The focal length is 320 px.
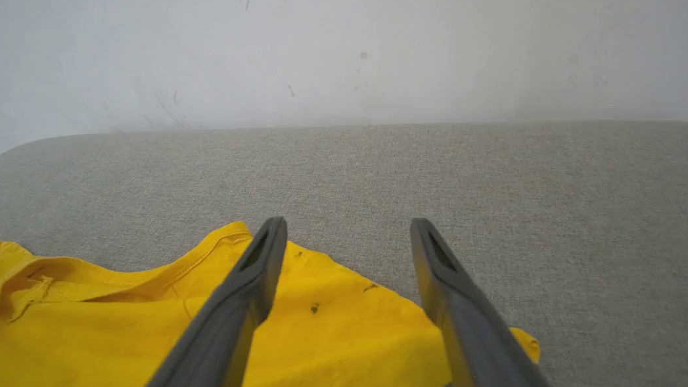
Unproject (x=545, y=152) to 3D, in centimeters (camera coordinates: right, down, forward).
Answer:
(19.1, -3.9, 30.3)

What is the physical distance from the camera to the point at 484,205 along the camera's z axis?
25.3 cm

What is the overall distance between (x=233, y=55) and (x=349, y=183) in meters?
0.334

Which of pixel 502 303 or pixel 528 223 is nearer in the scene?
pixel 502 303

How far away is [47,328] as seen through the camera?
0.207m

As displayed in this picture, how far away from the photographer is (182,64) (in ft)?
1.726

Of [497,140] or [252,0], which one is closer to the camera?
[497,140]

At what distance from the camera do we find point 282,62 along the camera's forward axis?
0.483 meters

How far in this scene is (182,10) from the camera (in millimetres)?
459

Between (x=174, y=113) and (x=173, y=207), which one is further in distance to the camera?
(x=174, y=113)

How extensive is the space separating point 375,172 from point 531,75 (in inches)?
10.89

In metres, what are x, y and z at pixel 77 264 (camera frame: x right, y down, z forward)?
(-0.195, 0.052, 0.237)

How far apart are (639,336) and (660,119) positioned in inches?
15.63

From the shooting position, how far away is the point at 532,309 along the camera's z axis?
18.7 centimetres

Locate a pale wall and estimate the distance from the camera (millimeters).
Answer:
[351, 29], 426 millimeters

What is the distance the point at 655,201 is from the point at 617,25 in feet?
0.791

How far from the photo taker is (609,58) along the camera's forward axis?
376 millimetres

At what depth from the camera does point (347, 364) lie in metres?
0.155
